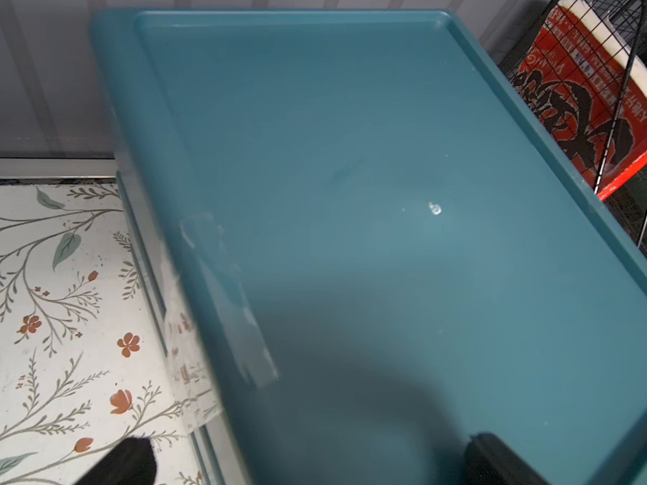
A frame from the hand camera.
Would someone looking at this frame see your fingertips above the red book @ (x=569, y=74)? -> No.
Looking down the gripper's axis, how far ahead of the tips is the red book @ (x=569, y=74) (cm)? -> About 27.8 centimeters along the axis.
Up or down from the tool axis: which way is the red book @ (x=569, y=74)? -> You'd move up.
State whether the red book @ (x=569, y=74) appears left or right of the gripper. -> It's right for the red book @ (x=569, y=74).
